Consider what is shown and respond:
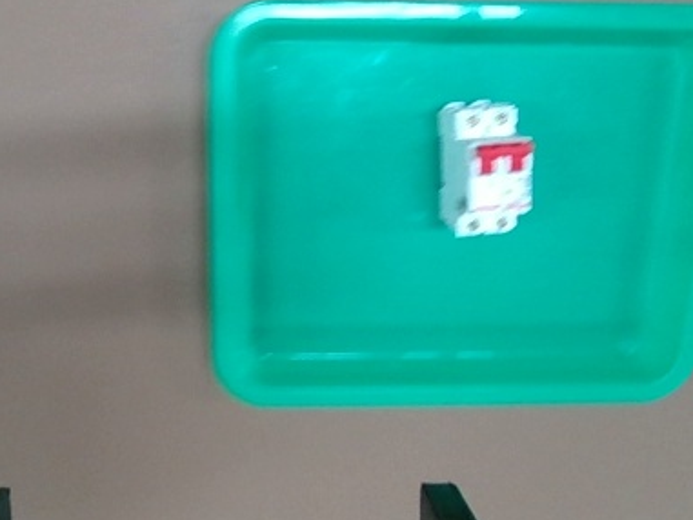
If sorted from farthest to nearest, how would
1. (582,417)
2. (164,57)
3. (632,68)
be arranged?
(582,417) → (632,68) → (164,57)

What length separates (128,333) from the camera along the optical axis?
0.48 m

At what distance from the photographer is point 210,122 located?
424mm

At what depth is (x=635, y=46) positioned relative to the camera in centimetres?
47.1

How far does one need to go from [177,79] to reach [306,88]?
0.08 meters

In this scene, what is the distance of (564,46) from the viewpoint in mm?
465

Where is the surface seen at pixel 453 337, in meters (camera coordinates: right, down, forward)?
(0.074, 0.054, 0.513)

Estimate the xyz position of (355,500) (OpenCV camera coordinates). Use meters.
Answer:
(0.006, 0.182, 0.541)

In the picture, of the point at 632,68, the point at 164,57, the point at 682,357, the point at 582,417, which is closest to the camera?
the point at 164,57

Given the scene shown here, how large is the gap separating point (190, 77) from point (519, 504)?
401 mm

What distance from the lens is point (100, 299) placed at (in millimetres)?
468

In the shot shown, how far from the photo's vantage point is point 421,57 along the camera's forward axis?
0.45m

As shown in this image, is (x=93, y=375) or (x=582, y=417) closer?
(x=93, y=375)

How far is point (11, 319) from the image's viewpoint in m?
0.46

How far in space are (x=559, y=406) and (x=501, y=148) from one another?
0.742 feet

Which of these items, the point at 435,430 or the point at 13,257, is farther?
the point at 435,430

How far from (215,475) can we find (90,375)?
0.394 ft

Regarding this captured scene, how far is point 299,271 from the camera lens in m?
0.48

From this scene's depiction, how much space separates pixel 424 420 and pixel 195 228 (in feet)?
0.72

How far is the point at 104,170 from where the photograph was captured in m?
0.44

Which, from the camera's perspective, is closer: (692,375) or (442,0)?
(442,0)

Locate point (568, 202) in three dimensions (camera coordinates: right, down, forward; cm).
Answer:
(14.9, -3.9, 49.6)

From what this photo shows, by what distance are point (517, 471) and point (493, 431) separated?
0.132ft
